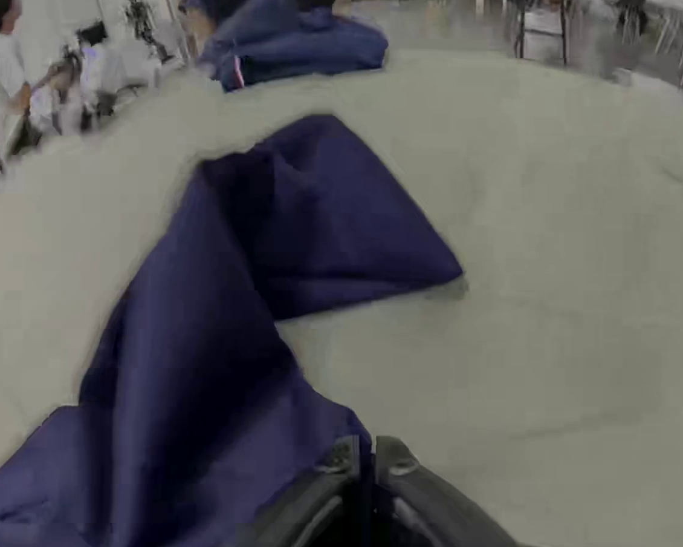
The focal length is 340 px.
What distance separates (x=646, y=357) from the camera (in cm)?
13.3

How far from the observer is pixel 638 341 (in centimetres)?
14.0

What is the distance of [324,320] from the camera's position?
174 millimetres

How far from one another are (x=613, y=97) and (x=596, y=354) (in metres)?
0.49

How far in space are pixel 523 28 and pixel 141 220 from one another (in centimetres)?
269.6

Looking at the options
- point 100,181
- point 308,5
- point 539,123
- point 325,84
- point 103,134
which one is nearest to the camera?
point 539,123

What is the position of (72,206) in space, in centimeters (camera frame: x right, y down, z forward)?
(-34.5, -8.9, 35.1)

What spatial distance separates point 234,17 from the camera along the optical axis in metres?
0.90

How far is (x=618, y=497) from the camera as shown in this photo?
0.311ft

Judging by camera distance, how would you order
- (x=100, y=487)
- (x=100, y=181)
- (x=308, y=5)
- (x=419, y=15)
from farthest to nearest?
(x=419, y=15), (x=308, y=5), (x=100, y=181), (x=100, y=487)

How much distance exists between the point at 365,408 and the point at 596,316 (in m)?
0.14

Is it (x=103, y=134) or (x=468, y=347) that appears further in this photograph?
(x=103, y=134)

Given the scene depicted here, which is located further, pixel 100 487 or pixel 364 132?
pixel 364 132

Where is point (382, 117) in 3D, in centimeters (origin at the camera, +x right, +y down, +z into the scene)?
(4.1, -16.5, 34.1)

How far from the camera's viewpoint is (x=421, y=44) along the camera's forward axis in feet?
8.14

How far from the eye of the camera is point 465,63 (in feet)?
1.54

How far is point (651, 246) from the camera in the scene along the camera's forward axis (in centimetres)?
18.0

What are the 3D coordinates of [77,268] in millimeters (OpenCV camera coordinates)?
(-244, -8, 260)

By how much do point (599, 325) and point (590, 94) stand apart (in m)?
0.43

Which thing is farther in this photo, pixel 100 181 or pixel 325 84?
pixel 325 84

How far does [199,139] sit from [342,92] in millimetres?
189

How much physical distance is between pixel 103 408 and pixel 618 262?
336 mm

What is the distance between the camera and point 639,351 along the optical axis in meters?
0.14
